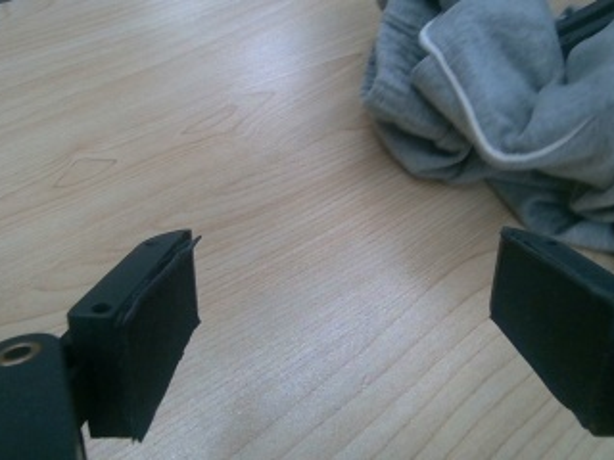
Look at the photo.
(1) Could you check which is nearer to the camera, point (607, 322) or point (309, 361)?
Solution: point (607, 322)
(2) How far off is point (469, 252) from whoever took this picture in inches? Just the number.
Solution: 7.7
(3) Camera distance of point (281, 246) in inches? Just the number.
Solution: 7.5
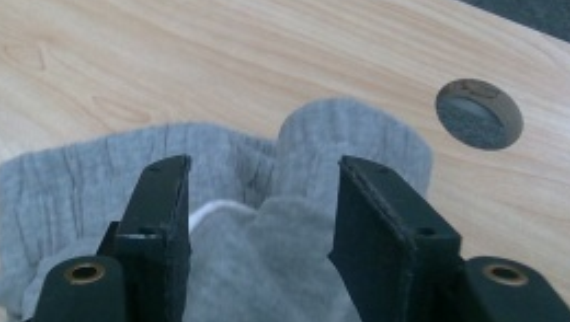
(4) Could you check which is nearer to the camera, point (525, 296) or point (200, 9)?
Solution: point (525, 296)
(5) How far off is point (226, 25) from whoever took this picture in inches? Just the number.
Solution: 11.8
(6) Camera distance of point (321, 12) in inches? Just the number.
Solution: 12.4
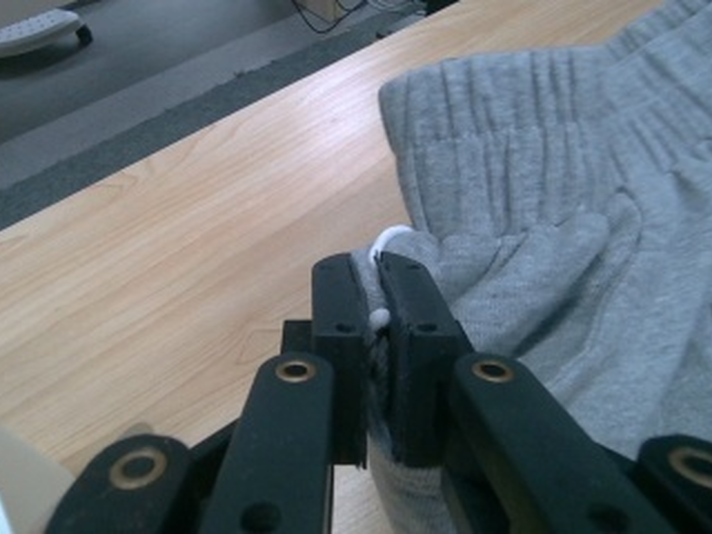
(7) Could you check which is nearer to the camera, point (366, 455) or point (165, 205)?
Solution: point (366, 455)
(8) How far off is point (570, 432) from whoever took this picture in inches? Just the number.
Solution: 2.4
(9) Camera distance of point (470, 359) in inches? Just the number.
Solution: 3.0
